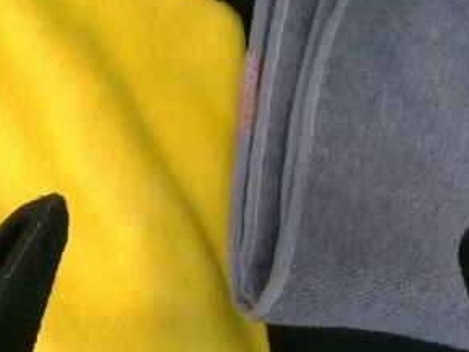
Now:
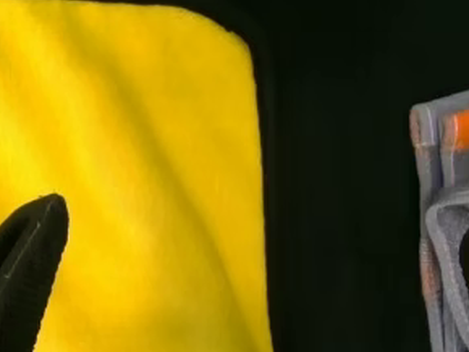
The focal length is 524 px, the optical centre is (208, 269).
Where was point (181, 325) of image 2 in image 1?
[171, 317]
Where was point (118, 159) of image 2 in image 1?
[101, 140]
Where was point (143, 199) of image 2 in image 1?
[128, 183]
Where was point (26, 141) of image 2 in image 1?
[1, 121]
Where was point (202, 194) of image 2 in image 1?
[193, 178]
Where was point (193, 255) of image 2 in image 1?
[183, 243]
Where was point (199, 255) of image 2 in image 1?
[189, 243]
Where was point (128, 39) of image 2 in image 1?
[110, 9]
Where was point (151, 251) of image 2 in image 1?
[137, 239]
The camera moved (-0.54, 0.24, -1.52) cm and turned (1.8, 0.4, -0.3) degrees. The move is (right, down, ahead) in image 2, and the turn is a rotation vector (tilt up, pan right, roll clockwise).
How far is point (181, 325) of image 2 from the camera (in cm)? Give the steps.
Same point in image 1: (171, 317)
Lens distortion: small
With the camera's turn undone = (171, 317) rotated by (-1.8, -0.4, 0.3) degrees = (167, 333)
Parallax in x = 167 - 181 = -14 px
Pixels from centre = 167 - 208 = -41 px
Depth = (focal length * move right - pixels from centre * move ahead) / parallax = (524 * (-0.54) - (-41) * (-1.52)) / (-14) = (-282.96 - 62.32) / (-14) = -345.28 / (-14) = 24.7 cm
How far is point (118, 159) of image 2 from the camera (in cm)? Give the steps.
Same point in image 1: (101, 140)
Lens distortion: small
With the camera's turn undone = (101, 140) rotated by (-1.8, -0.4, 0.3) degrees = (99, 157)
Parallax in x = 99 - 118 = -19 px
Pixels from centre = 99 - 208 = -109 px
Depth = (focal length * move right - pixels from centre * move ahead) / parallax = (524 * (-0.54) - (-109) * (-1.52)) / (-19) = (-282.96 - 165.68) / (-19) = -448.64 / (-19) = 23.6 cm
